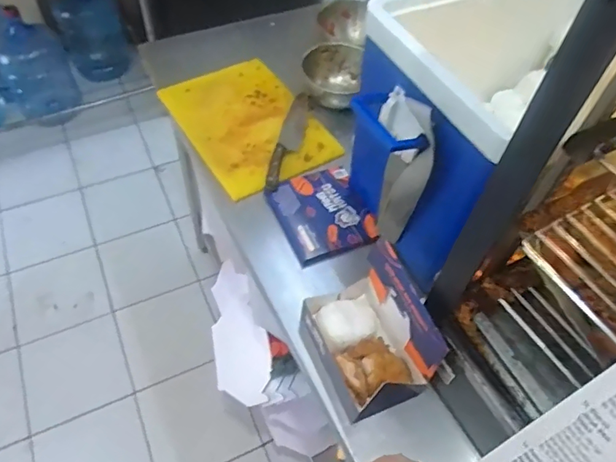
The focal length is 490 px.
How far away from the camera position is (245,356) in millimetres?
1103

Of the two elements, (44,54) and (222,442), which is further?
(44,54)

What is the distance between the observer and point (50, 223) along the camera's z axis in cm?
171.7

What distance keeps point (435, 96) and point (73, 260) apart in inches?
56.96

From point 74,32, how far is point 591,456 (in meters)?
2.100

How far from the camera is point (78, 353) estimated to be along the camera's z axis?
1473 mm

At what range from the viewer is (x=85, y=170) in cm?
186.6

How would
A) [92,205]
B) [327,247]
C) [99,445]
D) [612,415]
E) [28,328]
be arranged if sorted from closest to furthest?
1. [612,415]
2. [327,247]
3. [99,445]
4. [28,328]
5. [92,205]

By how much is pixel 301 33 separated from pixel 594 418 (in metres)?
1.065

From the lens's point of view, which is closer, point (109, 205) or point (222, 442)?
point (222, 442)

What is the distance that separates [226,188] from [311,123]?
230 millimetres

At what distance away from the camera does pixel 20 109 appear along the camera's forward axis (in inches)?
74.16

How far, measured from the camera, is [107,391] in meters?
1.419

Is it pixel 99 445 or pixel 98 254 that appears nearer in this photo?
pixel 99 445

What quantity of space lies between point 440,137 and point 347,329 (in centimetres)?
28.5

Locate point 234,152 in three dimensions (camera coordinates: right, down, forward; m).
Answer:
(-0.139, -0.147, 0.911)

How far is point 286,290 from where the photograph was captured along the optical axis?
2.560 feet

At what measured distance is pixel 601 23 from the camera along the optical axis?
30.6 cm

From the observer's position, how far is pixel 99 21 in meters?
1.901

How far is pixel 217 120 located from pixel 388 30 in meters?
0.435

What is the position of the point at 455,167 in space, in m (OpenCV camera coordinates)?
(0.178, -0.077, 0.593)

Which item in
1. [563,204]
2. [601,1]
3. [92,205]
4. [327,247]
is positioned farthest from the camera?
[92,205]

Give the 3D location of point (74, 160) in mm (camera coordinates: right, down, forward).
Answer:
(-908, -273, 1875)
